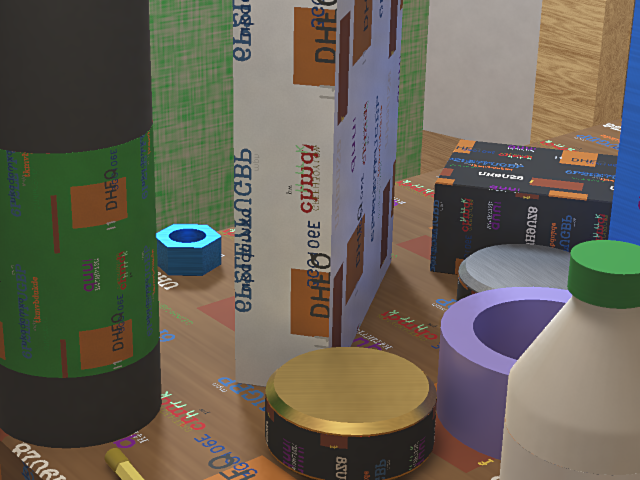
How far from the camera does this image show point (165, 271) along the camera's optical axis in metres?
0.837

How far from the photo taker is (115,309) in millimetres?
622

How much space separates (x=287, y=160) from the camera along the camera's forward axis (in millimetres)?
647

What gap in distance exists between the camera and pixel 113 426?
2.113 ft

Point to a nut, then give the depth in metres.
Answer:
(188, 250), 0.828 metres

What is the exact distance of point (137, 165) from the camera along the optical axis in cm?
60.8

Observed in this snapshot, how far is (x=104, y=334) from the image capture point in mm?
623

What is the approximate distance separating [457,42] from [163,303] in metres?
3.190

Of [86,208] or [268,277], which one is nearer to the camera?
[86,208]

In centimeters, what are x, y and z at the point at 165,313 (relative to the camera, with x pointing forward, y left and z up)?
(78.3, 9.4, -4.5)

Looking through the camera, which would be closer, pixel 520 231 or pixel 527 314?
pixel 527 314

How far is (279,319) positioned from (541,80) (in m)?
2.943

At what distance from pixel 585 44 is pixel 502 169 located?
2.629 m

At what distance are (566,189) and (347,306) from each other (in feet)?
0.599

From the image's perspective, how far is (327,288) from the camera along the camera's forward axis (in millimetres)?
669

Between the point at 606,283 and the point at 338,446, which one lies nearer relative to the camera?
the point at 606,283

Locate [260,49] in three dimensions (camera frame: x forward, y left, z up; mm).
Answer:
(629, 29, 93)

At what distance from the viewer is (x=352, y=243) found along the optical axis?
71.7 cm
